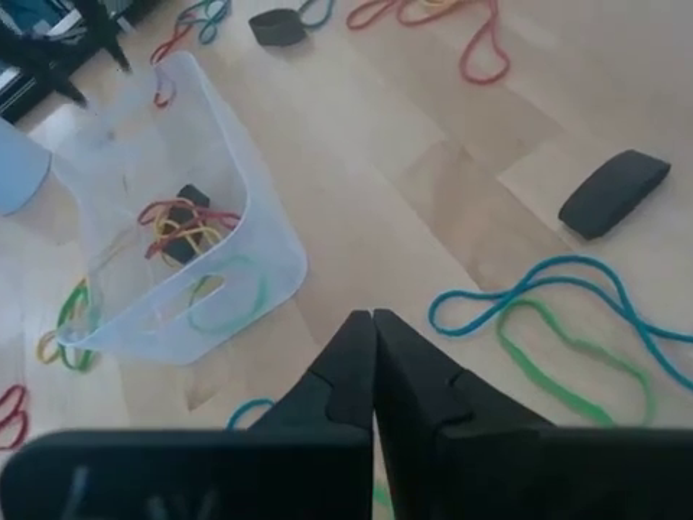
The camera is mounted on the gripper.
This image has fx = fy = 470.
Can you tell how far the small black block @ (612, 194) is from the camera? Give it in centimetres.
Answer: 22.9 centimetres
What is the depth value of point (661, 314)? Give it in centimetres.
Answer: 21.2 centimetres
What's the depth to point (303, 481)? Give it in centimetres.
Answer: 3.4 centimetres
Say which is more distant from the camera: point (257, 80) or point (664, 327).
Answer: point (257, 80)
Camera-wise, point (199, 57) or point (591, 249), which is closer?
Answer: point (591, 249)
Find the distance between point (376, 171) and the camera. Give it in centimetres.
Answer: 31.6 centimetres
